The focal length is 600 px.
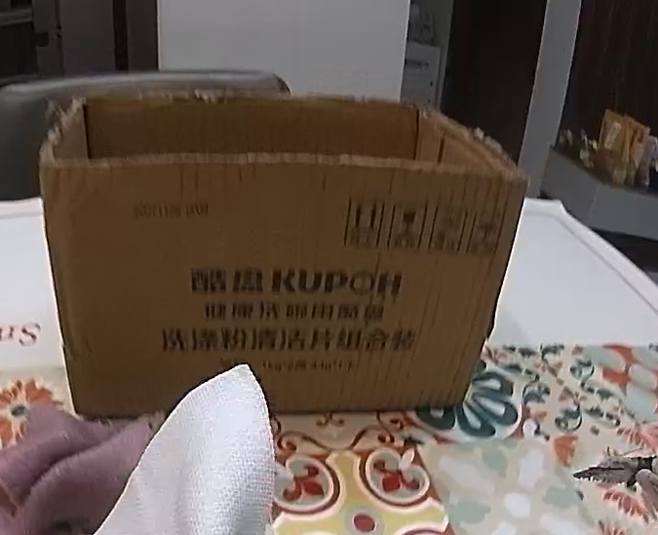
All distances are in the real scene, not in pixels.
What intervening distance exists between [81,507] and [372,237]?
0.590 feet

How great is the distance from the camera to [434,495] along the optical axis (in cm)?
29.7

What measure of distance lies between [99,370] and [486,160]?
0.795ft

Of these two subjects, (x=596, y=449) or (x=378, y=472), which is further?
(x=596, y=449)

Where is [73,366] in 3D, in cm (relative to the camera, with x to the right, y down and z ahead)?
(-13.1, 4.8, 28.7)

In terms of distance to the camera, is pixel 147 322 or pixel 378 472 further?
pixel 378 472

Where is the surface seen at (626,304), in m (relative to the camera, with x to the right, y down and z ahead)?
(0.294, 0.018, 0.543)

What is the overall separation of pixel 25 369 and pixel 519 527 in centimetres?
31.0

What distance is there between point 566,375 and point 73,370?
13.22 inches

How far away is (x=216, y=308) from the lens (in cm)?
28.8

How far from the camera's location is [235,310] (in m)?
0.29

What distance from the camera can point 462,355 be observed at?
0.34 metres

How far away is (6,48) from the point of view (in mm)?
2793

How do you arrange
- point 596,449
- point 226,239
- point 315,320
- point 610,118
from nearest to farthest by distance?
point 226,239 < point 315,320 < point 596,449 < point 610,118

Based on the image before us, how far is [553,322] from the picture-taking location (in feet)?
1.59

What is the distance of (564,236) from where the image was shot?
2.182ft

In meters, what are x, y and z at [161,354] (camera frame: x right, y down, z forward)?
(-0.085, 0.043, 0.294)

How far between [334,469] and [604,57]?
8.701 feet

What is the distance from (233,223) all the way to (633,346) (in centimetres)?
37.6

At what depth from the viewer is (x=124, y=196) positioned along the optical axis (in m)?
0.25

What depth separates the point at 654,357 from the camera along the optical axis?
466mm

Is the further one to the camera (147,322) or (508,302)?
(508,302)

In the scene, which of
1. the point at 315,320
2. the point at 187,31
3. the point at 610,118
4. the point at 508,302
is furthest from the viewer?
the point at 610,118
